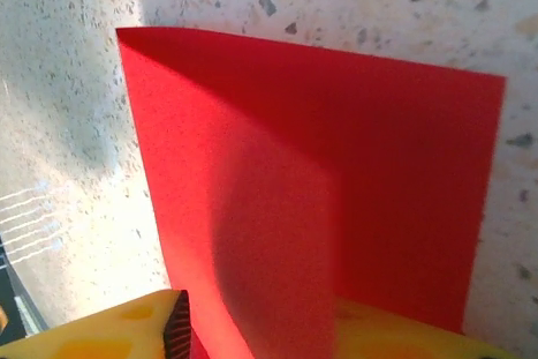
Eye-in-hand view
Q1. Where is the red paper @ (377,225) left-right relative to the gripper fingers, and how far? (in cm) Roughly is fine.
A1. Right: 2cm

